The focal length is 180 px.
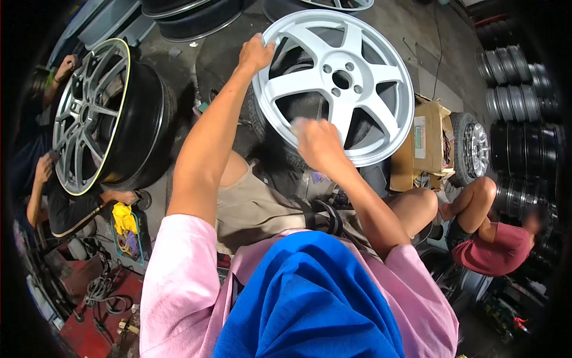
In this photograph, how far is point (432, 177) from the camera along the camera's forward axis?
80.0cm

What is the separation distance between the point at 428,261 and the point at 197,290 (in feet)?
4.462

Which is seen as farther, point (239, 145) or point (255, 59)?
point (239, 145)

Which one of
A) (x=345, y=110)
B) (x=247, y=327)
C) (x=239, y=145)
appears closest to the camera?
(x=247, y=327)

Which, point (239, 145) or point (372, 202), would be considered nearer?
point (372, 202)

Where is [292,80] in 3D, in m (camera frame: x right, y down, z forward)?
(0.003, -0.238, 0.365)

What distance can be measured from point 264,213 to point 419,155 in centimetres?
68.4

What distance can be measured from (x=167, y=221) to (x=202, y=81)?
0.730 metres

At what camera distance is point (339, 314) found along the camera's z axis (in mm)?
137

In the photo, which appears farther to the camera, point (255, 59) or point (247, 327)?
point (255, 59)

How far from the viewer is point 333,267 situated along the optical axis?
0.812ft

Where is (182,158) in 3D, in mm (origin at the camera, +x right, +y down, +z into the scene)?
(-150, -38, 221)

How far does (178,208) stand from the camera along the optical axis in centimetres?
18.7

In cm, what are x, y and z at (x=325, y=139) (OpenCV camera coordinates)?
(5.8, -7.9, 30.2)

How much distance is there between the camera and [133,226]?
0.630 metres

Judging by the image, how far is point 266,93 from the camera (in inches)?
14.55

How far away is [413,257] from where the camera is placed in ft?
0.852

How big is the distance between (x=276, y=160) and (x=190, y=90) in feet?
1.667

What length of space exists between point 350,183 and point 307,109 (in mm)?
531

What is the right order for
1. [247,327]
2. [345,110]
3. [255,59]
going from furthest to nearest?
[345,110] > [255,59] > [247,327]

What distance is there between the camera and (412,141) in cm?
68.0

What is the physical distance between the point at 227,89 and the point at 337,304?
1.124ft

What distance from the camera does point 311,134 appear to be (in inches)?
11.94
